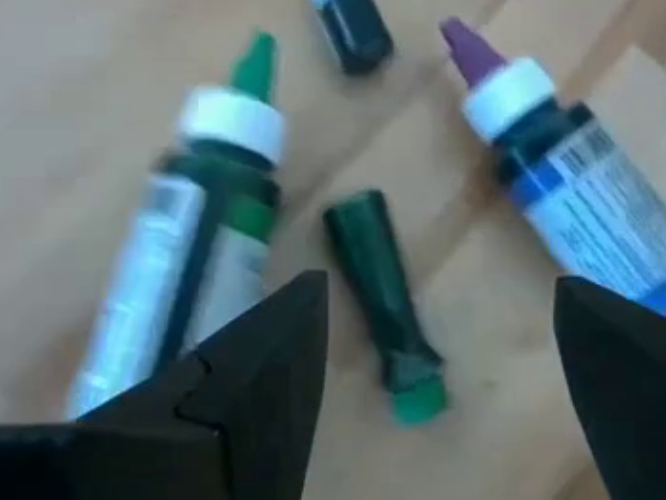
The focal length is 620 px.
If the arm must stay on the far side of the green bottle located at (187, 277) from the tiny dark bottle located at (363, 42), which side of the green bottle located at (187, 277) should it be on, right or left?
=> left
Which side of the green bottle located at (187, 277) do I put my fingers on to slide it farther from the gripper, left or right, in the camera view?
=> right
